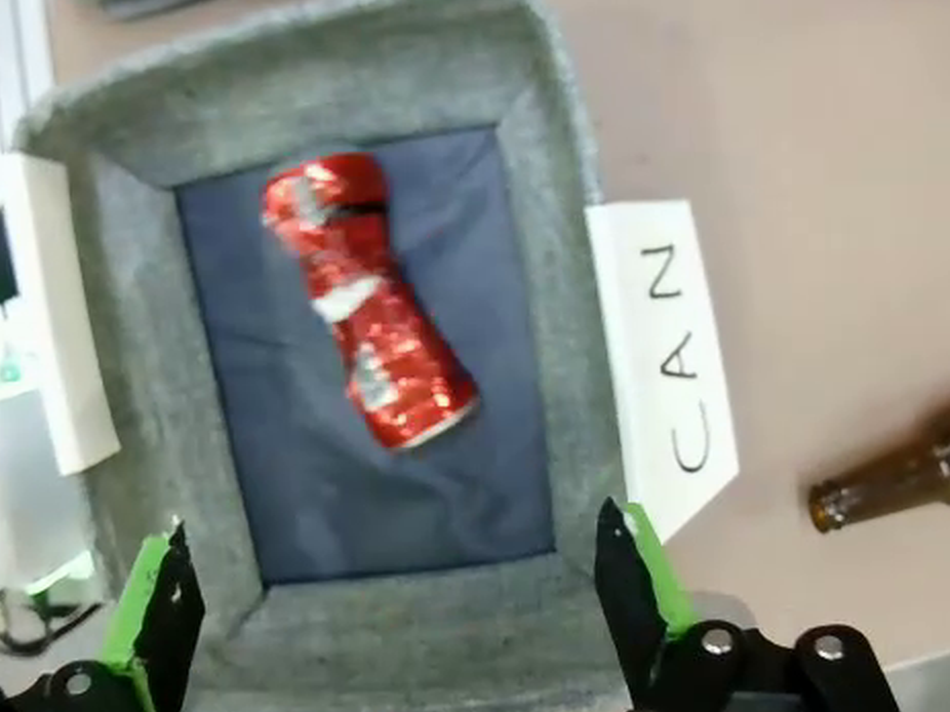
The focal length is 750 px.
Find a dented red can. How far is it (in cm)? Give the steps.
Pixel: (368, 327)
Endpoints: (308, 161), (429, 437)
Size in pixels = √((429 - 308)² + (437 - 161)²) = 301 px
Actual size ≈ 13.7 cm
Depth = focal length × actual size / size in pixels = 750 × 13.7 / 301 = 34.1 cm
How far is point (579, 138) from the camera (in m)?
0.239
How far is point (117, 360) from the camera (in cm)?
33.4
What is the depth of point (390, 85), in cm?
31.7
